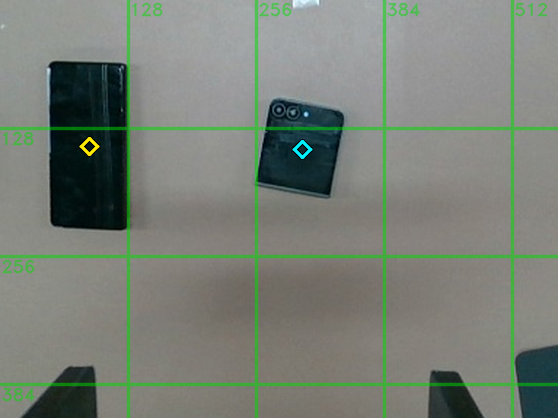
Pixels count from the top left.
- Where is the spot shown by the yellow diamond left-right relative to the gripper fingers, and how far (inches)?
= left: 7.3
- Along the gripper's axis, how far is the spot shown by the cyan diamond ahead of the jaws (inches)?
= 14.4
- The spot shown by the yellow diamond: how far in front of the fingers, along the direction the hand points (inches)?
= 14.3
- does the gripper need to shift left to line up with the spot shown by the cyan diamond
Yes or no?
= no
